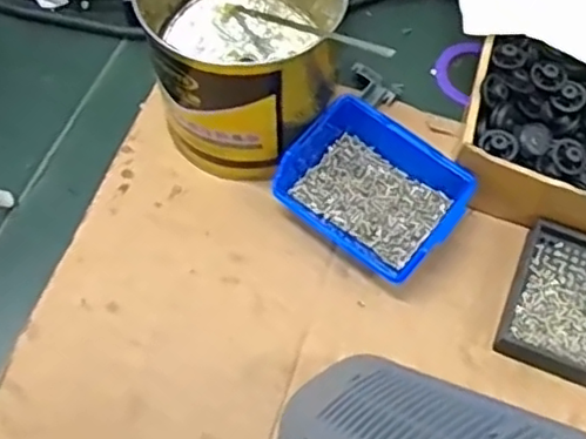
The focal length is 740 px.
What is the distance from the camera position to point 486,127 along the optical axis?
17.80 inches

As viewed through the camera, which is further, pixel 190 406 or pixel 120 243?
pixel 120 243

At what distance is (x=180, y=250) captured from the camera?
48.2 centimetres

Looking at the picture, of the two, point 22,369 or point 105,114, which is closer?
point 22,369

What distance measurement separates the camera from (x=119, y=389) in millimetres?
445

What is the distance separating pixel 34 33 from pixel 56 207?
14.6 cm

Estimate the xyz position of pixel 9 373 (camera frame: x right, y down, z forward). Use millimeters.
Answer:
(-160, 88, 449)

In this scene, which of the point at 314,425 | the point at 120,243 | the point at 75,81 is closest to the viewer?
the point at 314,425

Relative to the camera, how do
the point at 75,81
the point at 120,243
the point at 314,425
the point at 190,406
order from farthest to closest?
1. the point at 75,81
2. the point at 120,243
3. the point at 190,406
4. the point at 314,425

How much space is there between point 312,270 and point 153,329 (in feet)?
0.337

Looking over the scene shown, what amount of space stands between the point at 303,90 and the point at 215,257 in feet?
0.393

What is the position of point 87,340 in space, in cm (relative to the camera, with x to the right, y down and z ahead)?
(-12.1, 7.2, 46.1)

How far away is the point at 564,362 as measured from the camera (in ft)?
1.431

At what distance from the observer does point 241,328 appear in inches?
18.00

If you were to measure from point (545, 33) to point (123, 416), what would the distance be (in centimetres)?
34.8

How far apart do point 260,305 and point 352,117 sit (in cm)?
13.8

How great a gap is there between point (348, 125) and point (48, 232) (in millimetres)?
203

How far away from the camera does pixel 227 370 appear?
1.461 feet

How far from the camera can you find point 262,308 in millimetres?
463

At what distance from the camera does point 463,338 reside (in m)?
0.458

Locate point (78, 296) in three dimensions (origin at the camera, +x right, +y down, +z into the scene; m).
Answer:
(-0.129, 0.046, 0.469)

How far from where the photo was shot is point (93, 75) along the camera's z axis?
0.538m

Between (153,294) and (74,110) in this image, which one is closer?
(153,294)
